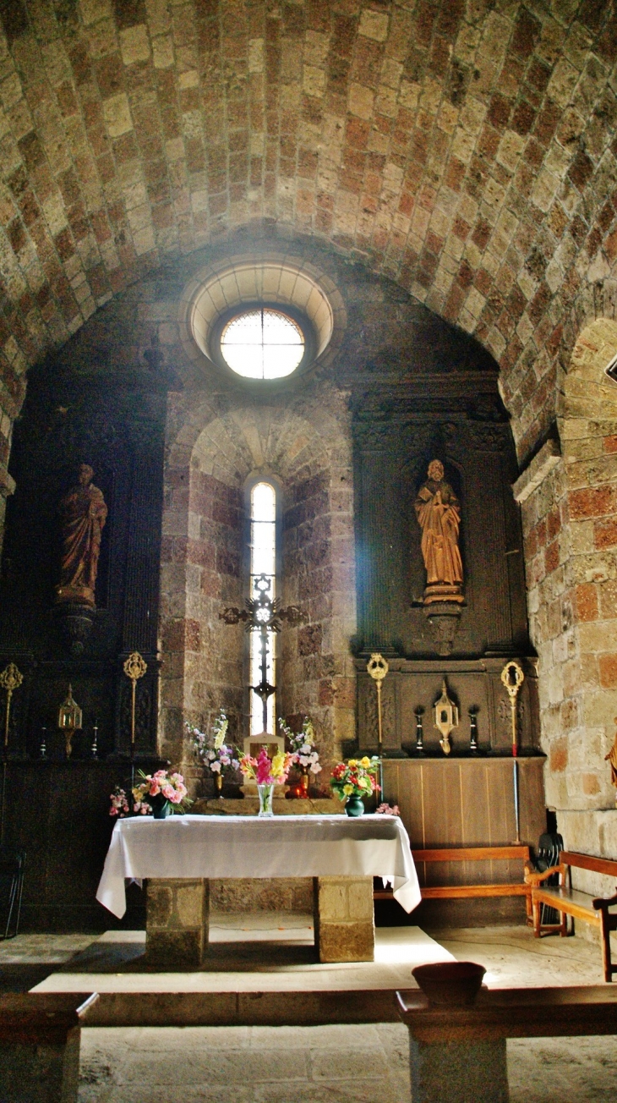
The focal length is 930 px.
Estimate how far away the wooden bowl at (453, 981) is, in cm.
277.3
